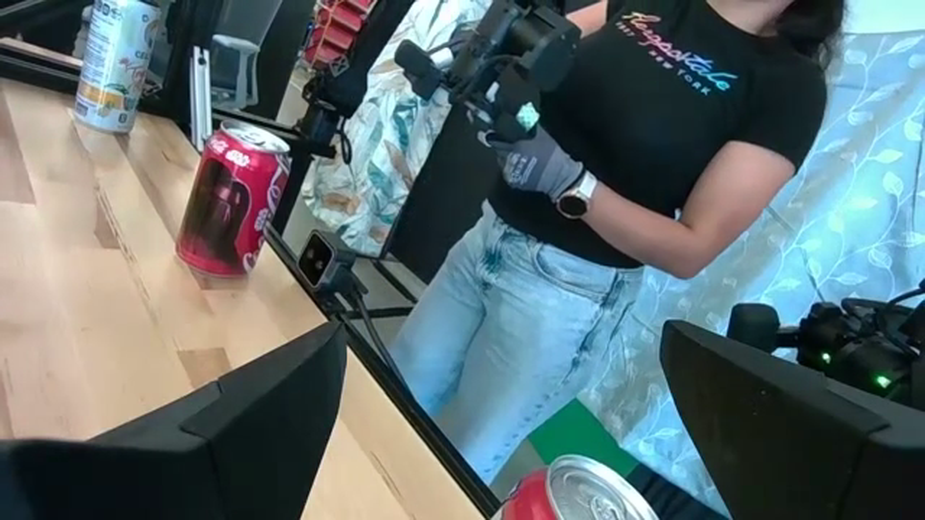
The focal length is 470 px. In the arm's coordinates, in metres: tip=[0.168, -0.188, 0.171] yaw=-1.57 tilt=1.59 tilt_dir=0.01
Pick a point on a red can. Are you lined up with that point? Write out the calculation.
Red can: pixel (242, 175)
Spot straight below the gripper: below the image
Offset right in the image ≈ -0.170 m
Offset up in the image ≈ 0.273 m
Image right, in the arm's axes = (cos(yaw), sin(yaw)) = (cos(-1.57), sin(-1.57)) = (0.001, -1.000)
Image up, in the arm's axes = (-sin(yaw), cos(yaw)) = (1.000, 0.001)
Move = offset right · image right + offset up · image up = -0.170 · (0.001, -1.000) + 0.273 · (1.000, 0.001) = (0.273, 0.170) m
New position = tip + move = (0.168, -0.188) + (0.273, 0.170) = (0.441, -0.018) m
Distance to move = √(0.273² + 0.170²) = 0.322 m
Lined up (within 0.02 m)? 0.322 ≥ 0.02, so no
